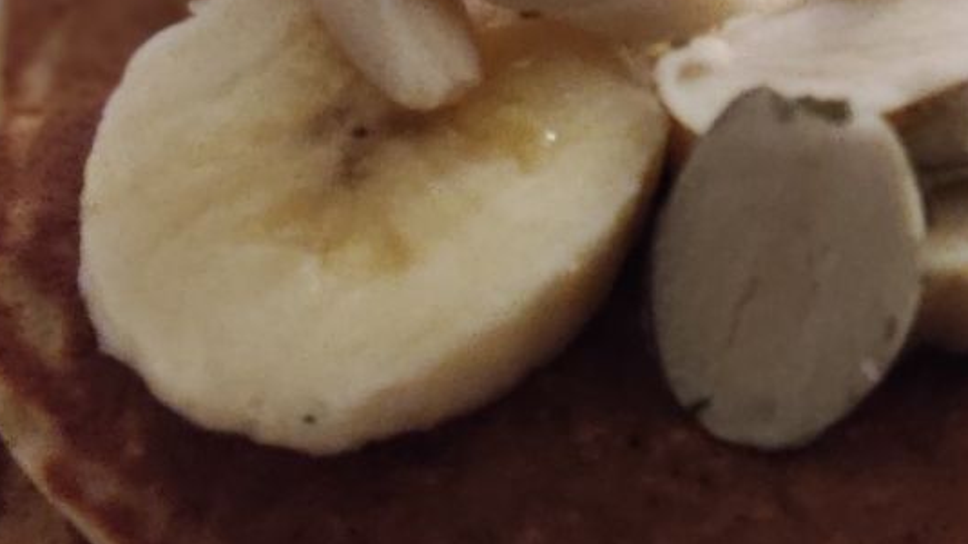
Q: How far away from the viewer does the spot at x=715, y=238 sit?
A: Depth: 133mm.
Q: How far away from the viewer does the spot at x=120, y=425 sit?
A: Depth: 142mm.
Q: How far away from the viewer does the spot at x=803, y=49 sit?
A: Depth: 137mm.
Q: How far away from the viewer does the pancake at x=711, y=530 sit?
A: Depth: 135mm.
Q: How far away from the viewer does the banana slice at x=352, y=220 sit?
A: Depth: 137mm.
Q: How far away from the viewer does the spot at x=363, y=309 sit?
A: Depth: 134mm.
